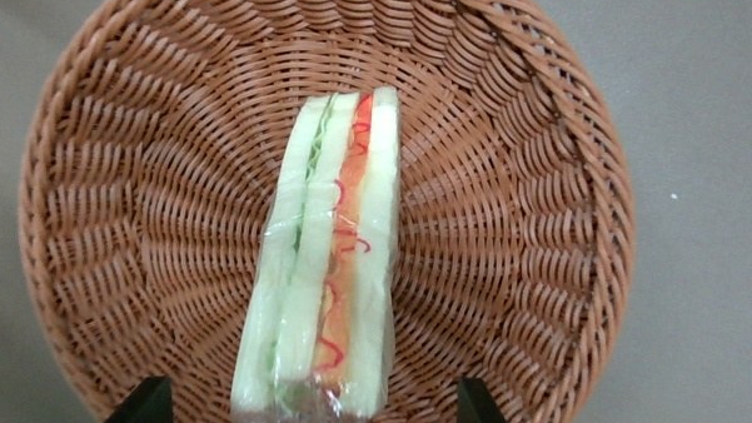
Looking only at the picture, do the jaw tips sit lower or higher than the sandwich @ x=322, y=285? lower
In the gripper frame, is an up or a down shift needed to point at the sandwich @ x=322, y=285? up
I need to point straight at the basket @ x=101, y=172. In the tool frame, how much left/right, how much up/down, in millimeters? 124 millimeters left; 66 millimeters up
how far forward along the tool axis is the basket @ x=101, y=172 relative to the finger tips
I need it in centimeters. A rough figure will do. around 11 centimeters
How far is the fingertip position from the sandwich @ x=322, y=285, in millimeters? around 33 millimeters
